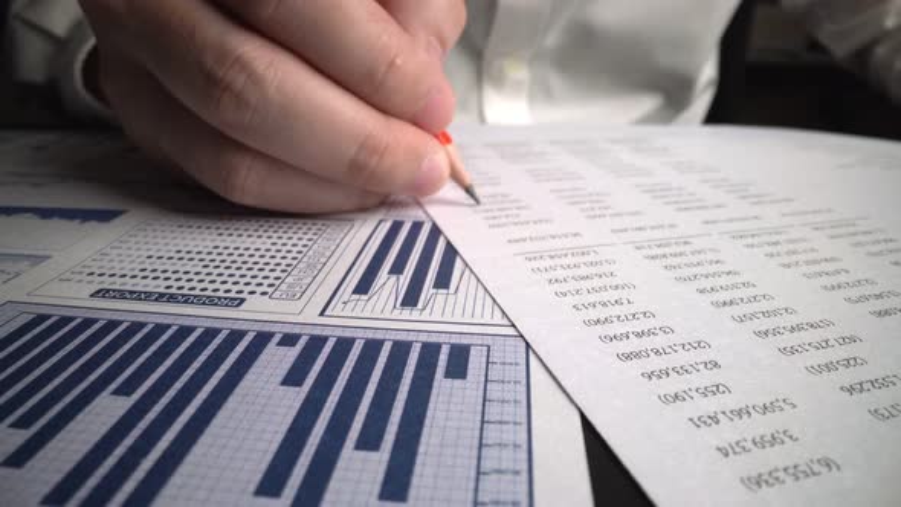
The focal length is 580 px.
> Tell me the distance from the camera to the pencil. Give it in cm.
16 cm
